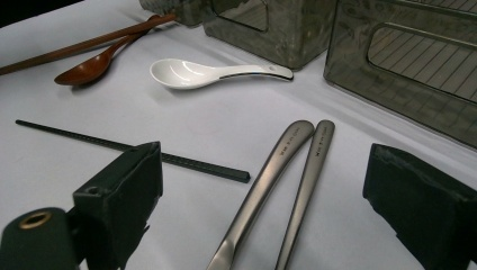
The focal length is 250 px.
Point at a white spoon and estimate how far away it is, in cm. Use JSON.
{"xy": [197, 72], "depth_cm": 23.8}
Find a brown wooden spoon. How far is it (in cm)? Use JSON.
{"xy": [89, 68], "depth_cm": 27.0}
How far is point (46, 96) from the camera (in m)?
0.268
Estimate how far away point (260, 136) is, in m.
0.187
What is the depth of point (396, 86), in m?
0.174
